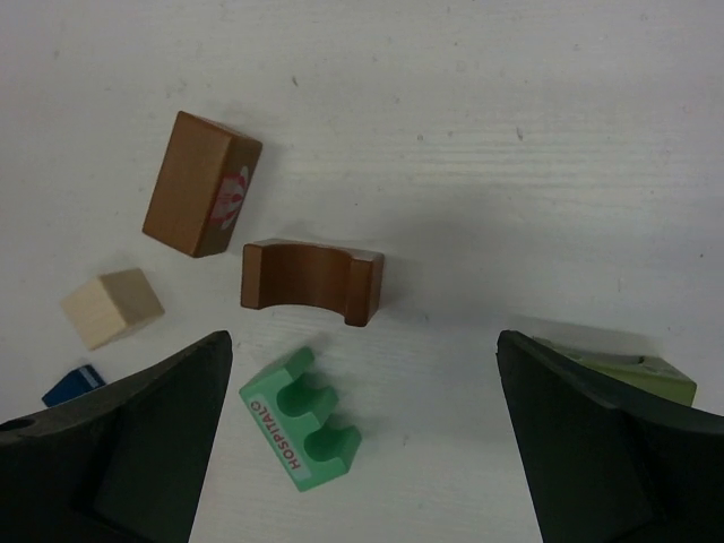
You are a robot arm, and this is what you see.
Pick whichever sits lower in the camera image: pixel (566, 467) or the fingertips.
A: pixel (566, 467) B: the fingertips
A
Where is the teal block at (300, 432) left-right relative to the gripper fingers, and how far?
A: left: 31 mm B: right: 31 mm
A
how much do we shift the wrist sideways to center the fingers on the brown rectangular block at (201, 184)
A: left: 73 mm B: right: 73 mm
A
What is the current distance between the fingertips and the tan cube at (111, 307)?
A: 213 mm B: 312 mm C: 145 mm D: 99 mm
C
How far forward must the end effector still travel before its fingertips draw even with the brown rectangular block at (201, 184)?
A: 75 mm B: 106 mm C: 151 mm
A
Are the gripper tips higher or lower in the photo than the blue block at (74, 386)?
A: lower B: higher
B
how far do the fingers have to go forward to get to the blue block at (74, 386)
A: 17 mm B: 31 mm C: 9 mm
B
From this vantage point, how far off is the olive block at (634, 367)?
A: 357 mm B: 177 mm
B
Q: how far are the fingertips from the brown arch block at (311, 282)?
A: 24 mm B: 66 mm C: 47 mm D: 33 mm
B
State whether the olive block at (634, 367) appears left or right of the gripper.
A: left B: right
B
